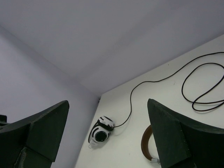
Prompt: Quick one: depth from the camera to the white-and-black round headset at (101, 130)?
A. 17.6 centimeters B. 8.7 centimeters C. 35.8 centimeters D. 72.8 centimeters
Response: D. 72.8 centimeters

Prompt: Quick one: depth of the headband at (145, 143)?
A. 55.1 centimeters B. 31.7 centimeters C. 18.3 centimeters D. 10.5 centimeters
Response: A. 55.1 centimeters

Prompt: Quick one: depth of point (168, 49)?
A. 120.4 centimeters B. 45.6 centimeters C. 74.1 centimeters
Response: C. 74.1 centimeters

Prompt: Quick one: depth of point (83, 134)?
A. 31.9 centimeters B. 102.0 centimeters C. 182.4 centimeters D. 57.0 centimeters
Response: B. 102.0 centimeters

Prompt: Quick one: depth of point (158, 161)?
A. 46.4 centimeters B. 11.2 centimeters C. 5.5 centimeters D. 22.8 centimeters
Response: A. 46.4 centimeters

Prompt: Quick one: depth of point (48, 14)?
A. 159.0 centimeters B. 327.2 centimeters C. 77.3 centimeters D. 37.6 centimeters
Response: C. 77.3 centimeters

